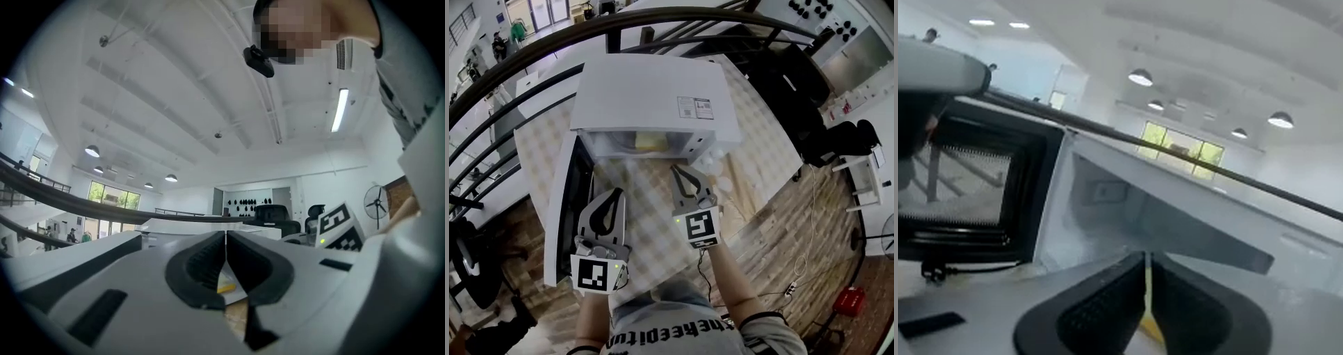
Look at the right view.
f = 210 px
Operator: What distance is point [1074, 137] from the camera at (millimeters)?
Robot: I'd say 296 millimeters.
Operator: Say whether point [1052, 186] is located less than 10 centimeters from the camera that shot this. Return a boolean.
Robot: false
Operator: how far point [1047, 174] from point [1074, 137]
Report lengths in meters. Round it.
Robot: They're about 0.07 meters apart.
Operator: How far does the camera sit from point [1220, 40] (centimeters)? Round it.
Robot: About 337 centimeters from the camera.
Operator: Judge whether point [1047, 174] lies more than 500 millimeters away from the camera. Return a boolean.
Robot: false
